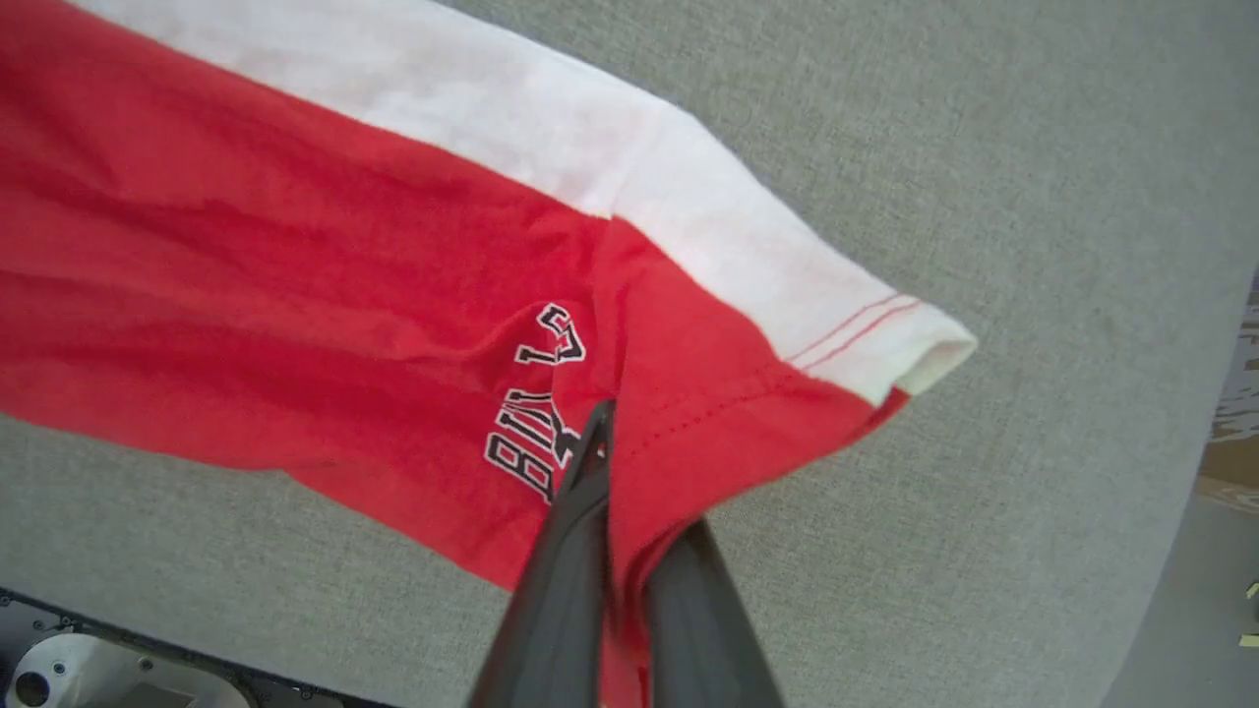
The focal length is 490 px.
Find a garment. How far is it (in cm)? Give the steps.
Pixel: (378, 239)
Edges: (360, 511), (535, 44)
Size in pixels = √((535 - 360)² + (511 - 44)²) = 499 px
Real size ≈ 14.2 cm
Depth = focal length · real size / size in pixels = 490 · 14.2 / 499 = 13.9 cm
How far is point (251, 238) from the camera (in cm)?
12.9
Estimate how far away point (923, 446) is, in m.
0.183
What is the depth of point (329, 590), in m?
0.157
